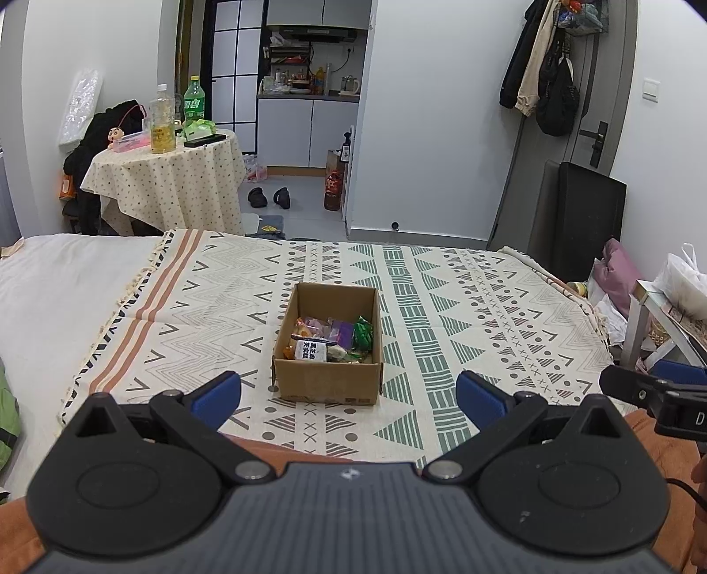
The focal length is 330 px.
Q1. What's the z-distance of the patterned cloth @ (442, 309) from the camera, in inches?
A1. 29.3 inches

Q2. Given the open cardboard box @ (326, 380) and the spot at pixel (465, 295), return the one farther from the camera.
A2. the spot at pixel (465, 295)

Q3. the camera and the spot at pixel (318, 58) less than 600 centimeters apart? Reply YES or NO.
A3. YES

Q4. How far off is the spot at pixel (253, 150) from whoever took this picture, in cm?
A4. 312.2 centimeters

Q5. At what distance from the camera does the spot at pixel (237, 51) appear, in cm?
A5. 252.4 centimeters

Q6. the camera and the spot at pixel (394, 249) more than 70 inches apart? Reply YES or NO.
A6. NO

